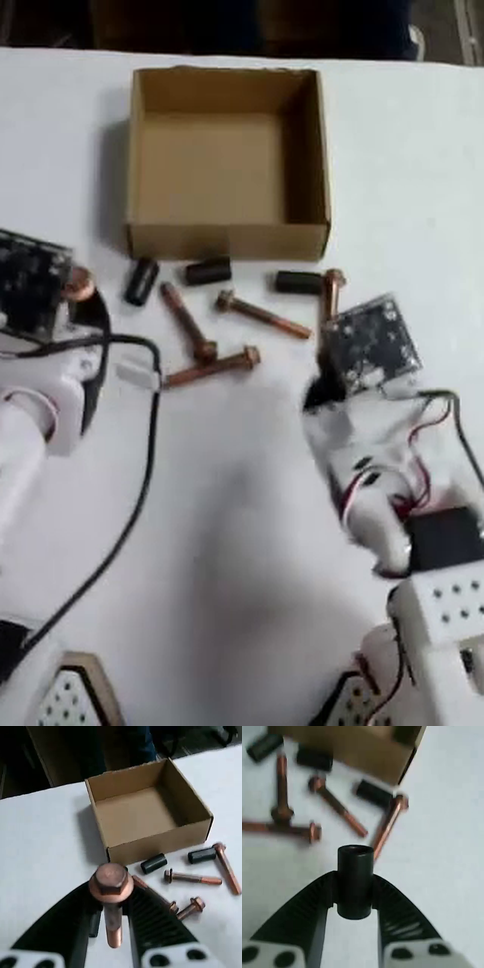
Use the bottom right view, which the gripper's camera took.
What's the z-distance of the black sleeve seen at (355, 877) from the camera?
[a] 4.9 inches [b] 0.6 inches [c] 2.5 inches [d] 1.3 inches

a

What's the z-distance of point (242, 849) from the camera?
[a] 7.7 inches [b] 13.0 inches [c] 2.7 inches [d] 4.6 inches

a

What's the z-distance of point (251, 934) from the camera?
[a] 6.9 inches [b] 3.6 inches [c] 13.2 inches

a

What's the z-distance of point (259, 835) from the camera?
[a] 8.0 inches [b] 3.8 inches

a

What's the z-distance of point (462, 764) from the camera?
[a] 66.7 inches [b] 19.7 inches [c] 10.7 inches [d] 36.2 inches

c

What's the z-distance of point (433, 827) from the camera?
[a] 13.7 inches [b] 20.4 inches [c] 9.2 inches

c

